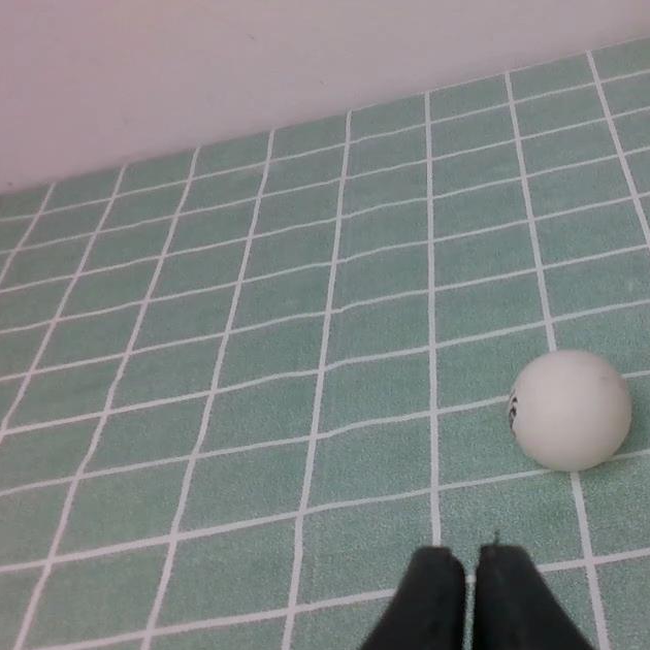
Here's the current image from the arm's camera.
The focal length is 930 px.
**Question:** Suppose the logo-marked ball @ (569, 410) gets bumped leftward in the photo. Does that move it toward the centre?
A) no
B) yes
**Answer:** B

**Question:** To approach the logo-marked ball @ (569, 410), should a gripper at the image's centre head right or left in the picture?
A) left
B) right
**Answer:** B

